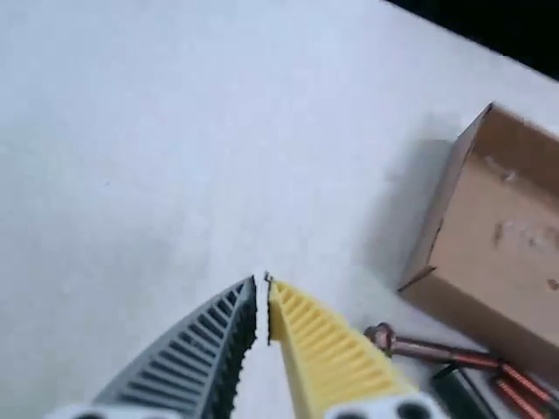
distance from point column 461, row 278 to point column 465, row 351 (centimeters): 4
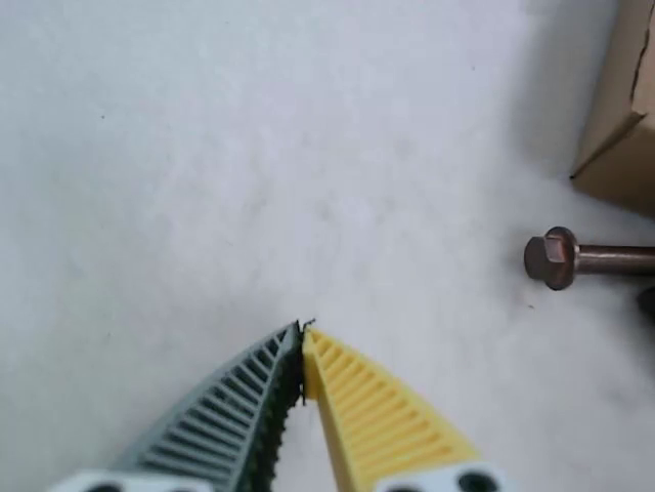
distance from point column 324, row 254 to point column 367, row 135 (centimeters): 5
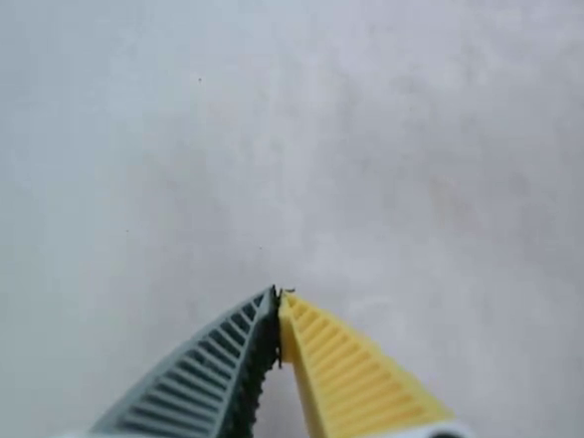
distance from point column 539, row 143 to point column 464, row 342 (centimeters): 7
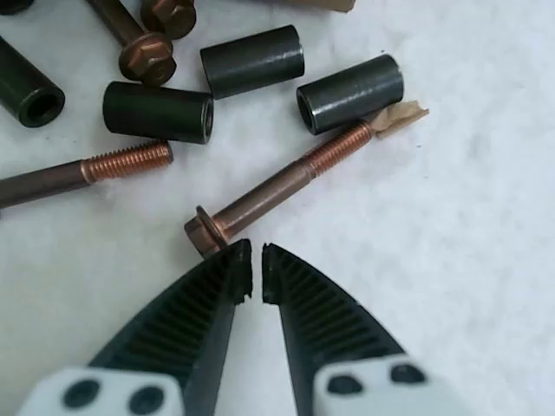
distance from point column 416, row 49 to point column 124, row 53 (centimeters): 11
